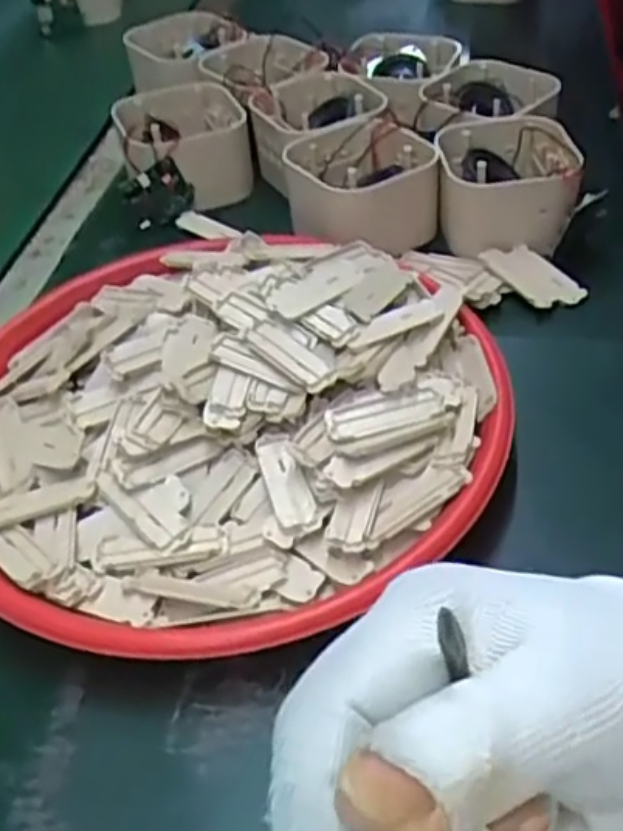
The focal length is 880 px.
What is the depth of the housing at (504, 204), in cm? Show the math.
Endpoints: (438, 186), (581, 186)
Physical size ≈ 9.7 cm
Size in pixels = 581 − 438 = 143 px
Depth = focal length × physical size / size in pixels = 880 × 9.7 / 143 = 59.7 cm
